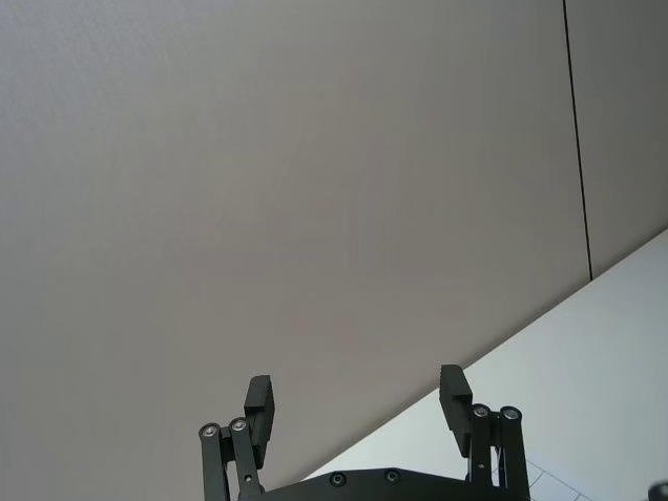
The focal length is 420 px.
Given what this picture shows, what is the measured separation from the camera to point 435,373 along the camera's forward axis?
43.5 cm

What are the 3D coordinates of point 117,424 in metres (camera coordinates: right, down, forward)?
(-0.149, 0.120, 0.283)

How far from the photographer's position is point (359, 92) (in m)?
0.345

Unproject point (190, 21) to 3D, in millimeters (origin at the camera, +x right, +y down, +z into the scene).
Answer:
(-96, -153, 273)

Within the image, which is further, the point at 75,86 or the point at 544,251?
the point at 544,251

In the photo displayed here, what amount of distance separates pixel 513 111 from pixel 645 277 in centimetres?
29.9

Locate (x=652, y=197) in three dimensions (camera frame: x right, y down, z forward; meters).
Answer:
(0.484, -0.080, 0.620)

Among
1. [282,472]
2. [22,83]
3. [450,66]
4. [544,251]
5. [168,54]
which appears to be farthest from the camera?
[544,251]

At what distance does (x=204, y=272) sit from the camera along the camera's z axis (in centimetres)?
30.0

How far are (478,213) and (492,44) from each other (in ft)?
0.563

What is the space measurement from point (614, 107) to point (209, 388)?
0.590m

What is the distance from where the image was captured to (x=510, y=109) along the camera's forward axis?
440 mm

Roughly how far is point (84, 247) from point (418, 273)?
28.2cm

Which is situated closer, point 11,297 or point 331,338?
point 11,297

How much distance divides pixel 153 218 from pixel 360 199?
168 millimetres

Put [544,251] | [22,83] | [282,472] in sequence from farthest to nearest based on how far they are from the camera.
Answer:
[544,251]
[282,472]
[22,83]

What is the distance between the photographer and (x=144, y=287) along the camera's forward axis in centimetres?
28.2

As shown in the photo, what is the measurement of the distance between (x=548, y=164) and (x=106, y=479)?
52.6 centimetres

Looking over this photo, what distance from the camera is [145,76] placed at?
26.4 centimetres

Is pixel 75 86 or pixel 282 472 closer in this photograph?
pixel 75 86

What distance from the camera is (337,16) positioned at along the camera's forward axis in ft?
1.068

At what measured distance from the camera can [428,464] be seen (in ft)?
1.138

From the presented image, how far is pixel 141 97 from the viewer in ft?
0.868
